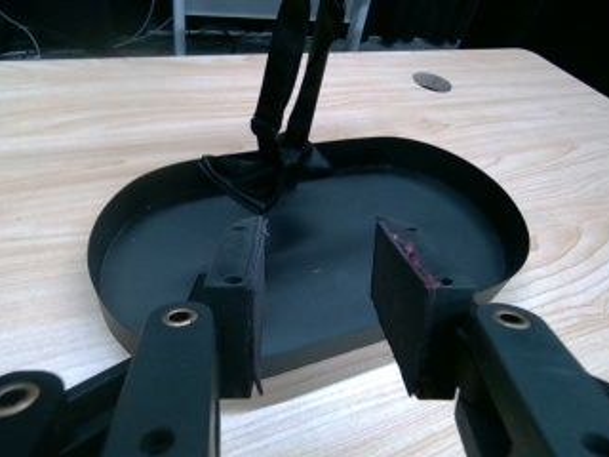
farther item, the black tray near column 465, row 191 vs the spot at pixel column 512, row 147: the spot at pixel column 512, row 147
the spot at pixel column 130, row 158 distance from lens: 0.320 m
lens-to-spot at pixel column 482, row 52 distance: 0.619 m
more distant: the spot at pixel column 90, row 31 or the spot at pixel column 2, row 336: the spot at pixel column 90, row 31
the spot at pixel column 520, row 198 camera depth: 0.378 m
the spot at pixel column 415, row 35 camera depth: 2.352 m
